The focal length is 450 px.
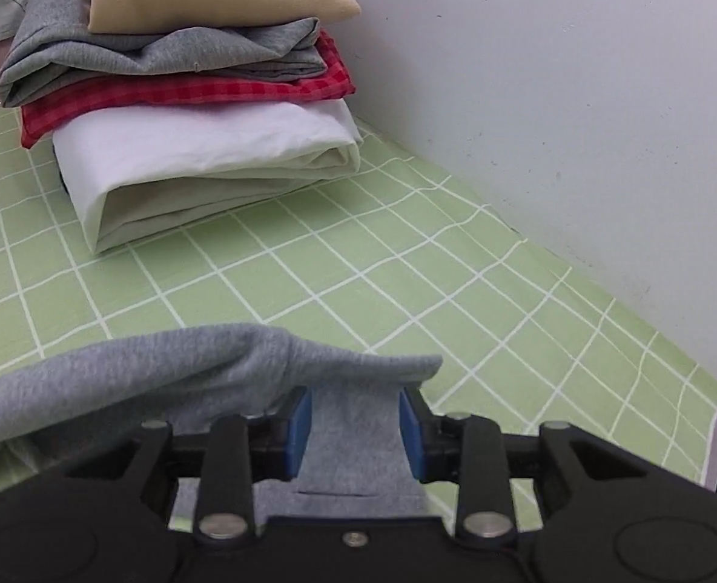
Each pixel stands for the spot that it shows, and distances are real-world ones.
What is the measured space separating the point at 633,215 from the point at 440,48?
0.715 ft

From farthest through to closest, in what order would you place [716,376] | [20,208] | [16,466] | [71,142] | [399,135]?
1. [399,135]
2. [716,376]
3. [20,208]
4. [71,142]
5. [16,466]

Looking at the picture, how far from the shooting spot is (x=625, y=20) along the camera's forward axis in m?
0.24

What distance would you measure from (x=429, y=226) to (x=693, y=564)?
1.053 feet

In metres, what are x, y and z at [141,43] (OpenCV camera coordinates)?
(-0.132, -0.150, 0.222)

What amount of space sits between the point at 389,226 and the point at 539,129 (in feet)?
0.48

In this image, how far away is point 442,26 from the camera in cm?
34.5

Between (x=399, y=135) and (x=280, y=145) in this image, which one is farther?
(x=399, y=135)

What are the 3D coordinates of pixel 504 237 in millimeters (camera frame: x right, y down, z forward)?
(121, -44, 359)

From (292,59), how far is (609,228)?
26.6cm

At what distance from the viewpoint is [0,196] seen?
0.26 m

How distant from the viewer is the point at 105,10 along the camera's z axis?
0.616ft

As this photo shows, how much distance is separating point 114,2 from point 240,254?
6.87 inches

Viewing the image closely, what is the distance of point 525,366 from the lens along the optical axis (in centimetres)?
26.5

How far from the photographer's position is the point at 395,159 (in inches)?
16.26

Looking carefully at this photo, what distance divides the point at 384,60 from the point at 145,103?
0.25m

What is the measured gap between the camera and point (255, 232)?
293mm

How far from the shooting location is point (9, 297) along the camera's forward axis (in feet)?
0.66

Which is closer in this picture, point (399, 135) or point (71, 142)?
point (71, 142)

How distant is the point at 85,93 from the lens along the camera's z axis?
0.22m

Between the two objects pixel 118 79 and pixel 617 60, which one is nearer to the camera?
pixel 118 79

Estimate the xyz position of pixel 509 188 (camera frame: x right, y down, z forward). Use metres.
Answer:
(0.130, -0.088, 0.368)

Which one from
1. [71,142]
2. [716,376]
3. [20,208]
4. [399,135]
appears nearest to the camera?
[71,142]
